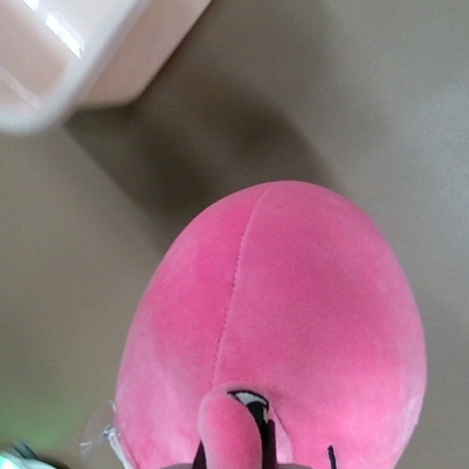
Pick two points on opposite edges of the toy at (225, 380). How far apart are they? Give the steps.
Physical size ≈ 14.0 cm
Edge pixels: (120, 437), (407, 284)
Size in the image = √((407 − 120)² + (437 − 284)²) = 325 px
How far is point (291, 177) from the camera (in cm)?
41.4
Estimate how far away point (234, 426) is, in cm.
12.4
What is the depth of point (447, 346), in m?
0.43
